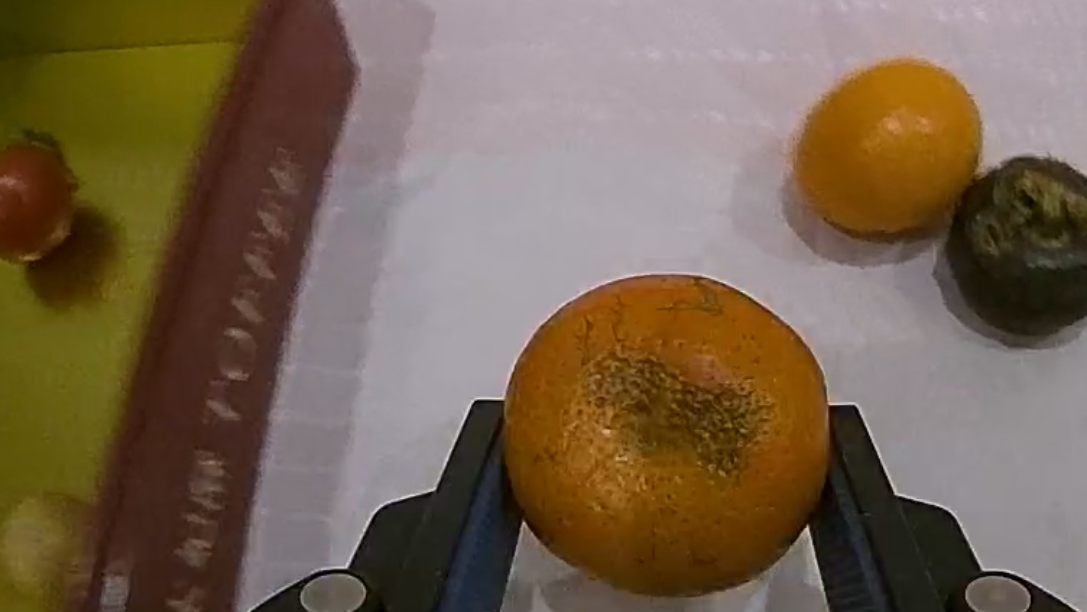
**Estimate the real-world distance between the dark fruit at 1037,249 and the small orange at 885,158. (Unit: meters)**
0.035 m

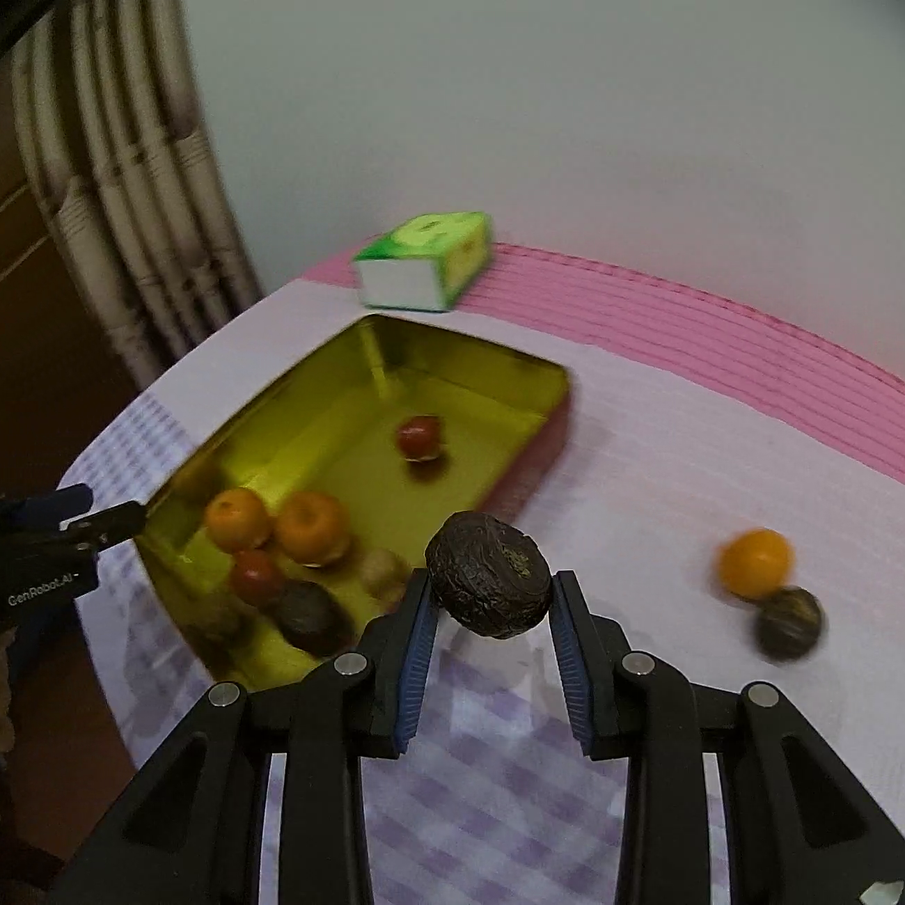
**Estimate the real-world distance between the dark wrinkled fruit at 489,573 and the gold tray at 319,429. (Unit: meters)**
0.234 m

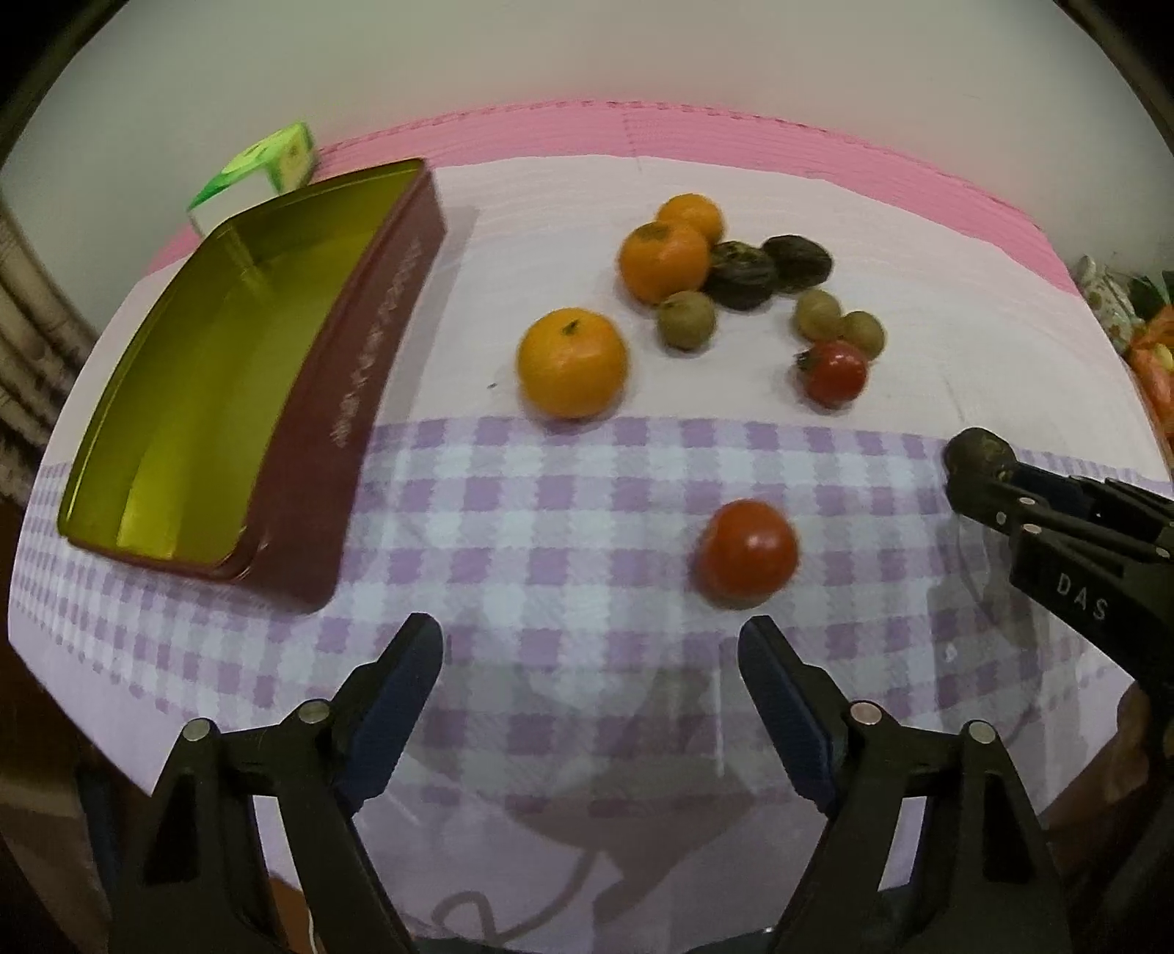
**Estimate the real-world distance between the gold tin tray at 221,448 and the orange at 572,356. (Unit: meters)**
0.179 m

